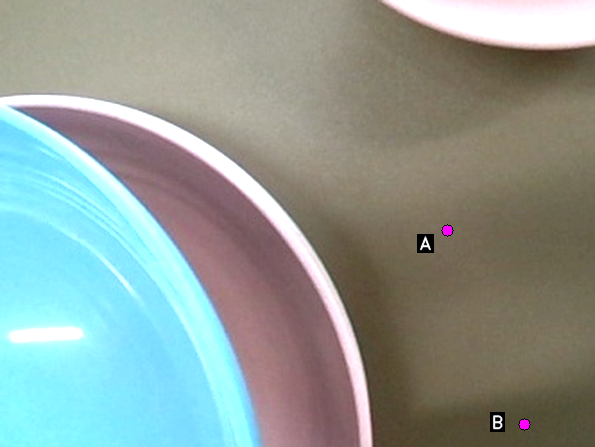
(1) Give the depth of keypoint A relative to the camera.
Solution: 217 mm
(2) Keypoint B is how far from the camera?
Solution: 216 mm
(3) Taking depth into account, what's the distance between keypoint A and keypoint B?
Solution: 67 mm
